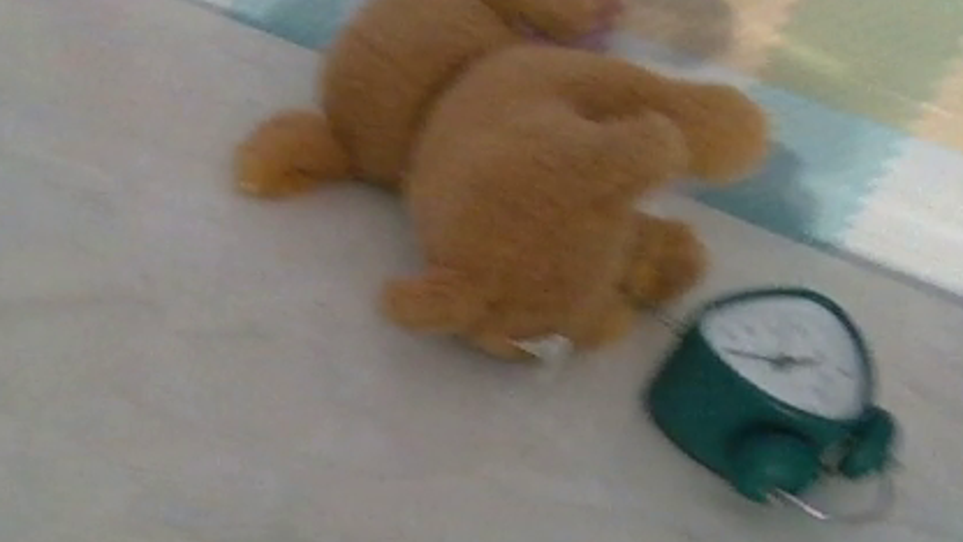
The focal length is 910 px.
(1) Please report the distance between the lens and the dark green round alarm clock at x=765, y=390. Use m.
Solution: It's about 0.376 meters away.
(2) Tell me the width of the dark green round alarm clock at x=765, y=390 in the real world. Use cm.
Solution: That'd be about 10.6 centimeters.
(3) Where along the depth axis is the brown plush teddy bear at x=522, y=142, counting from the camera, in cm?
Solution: 38.1 centimeters, roughly.
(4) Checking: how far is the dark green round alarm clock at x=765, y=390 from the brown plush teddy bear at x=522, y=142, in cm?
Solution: ~14.4 centimeters
